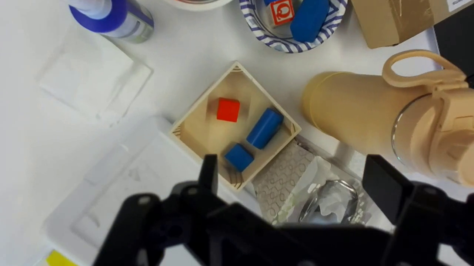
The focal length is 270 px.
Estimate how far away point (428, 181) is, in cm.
50.5
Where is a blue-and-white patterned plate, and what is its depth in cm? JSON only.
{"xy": [288, 48], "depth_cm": 37.9}
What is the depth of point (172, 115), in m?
0.42
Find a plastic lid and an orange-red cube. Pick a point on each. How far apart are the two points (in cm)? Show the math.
Plastic lid: pixel (137, 177), depth ~ 42.8 cm
Orange-red cube: pixel (228, 109), depth ~ 39.7 cm
Offset across the image ~ 17.9 cm
Depth offset = 42.8 - 39.7 = 3.1 cm
Total distance = sqrt(offset across the image**2 + depth offset**2) = sqrt(17.9**2 + 3.1**2) = 18.2 cm
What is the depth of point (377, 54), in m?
0.43
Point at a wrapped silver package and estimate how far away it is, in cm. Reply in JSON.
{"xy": [284, 177], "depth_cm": 37.4}
